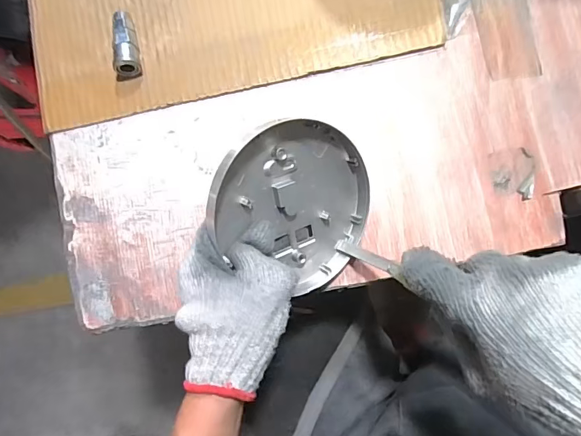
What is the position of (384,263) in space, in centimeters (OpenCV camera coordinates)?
(7.3, 3.6, 33.6)

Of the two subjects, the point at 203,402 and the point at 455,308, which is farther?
the point at 203,402

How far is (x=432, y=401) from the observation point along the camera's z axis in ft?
1.311

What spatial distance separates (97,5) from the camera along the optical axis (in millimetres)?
408

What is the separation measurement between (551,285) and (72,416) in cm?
110.2

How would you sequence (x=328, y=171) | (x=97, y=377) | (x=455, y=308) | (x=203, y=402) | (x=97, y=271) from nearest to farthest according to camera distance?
1. (x=455, y=308)
2. (x=203, y=402)
3. (x=328, y=171)
4. (x=97, y=271)
5. (x=97, y=377)

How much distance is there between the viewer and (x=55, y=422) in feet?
3.313

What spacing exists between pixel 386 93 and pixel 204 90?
16.5 cm

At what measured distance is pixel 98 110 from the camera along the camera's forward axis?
1.312ft

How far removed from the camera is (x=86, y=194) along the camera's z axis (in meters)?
0.397

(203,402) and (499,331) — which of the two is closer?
(499,331)

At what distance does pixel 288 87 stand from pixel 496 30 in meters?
0.190

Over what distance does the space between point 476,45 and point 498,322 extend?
26.5 centimetres

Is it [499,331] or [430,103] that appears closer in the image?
[499,331]

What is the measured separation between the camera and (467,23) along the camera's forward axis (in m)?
0.382

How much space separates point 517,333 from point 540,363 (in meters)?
0.017

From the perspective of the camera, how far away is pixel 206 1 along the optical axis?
15.75 inches

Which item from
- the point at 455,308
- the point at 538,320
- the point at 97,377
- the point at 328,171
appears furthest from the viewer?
the point at 97,377

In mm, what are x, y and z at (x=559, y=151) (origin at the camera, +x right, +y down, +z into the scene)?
(230, -57, 369)

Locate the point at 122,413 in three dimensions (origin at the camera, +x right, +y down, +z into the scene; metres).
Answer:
(-0.401, 0.466, 1.030)

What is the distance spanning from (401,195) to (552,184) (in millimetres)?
127

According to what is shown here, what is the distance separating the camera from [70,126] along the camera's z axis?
400mm

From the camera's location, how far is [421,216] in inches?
14.78
